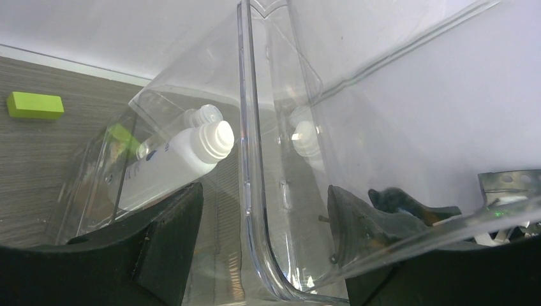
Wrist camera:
1. To push the white bottle near (186, 157) toward the green brick near (29, 105), should I put my hand on the right or left side of the white bottle near (186, 157), as seen from the camera?
Right.
2. If you spun the picture half a turn, which of the white bottle near (186, 157) or the green brick near (29, 105) would sit lower in the frame?
The green brick.
3. If pixel rows were numbered from the bottom of the photo upward, which of the white bottle near (186, 157) or the green brick near (29, 105) would sit on a higher-numbered row?
The green brick.
4. Suppose the arm on whichever side of the frame is closer handles the green brick near (29, 105). Is that the left-side arm?
Yes.
5. Where would the white bottle near (186, 157) land, bottom or top, once the image is given a quarter-turn clockwise?
Top.
